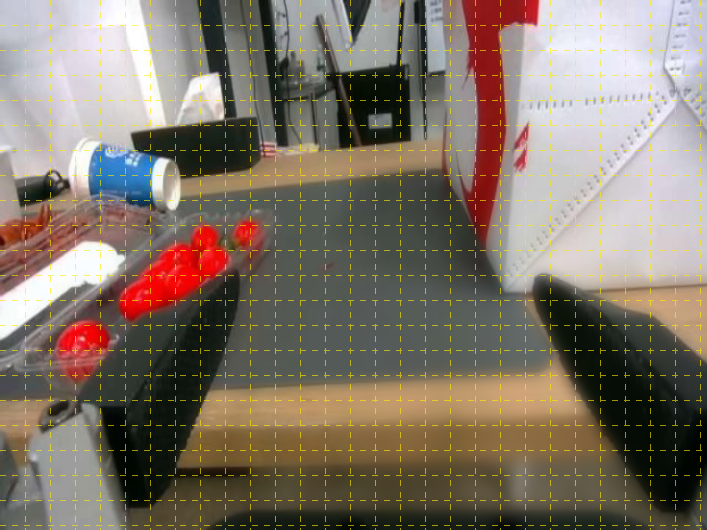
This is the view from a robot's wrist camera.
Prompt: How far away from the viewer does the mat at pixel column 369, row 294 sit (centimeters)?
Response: 27.6

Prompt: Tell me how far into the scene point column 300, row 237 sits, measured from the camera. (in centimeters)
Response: 38.9

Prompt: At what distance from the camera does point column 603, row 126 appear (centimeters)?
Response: 20.7

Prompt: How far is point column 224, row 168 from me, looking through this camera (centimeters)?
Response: 73.3

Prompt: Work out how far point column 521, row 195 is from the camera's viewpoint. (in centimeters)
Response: 22.3

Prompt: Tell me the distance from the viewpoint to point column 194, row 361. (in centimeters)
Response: 9.1

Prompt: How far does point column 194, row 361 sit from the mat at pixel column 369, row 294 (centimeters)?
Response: 19.2

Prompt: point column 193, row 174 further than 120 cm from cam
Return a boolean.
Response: False

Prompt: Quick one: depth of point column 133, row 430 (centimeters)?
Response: 6.8

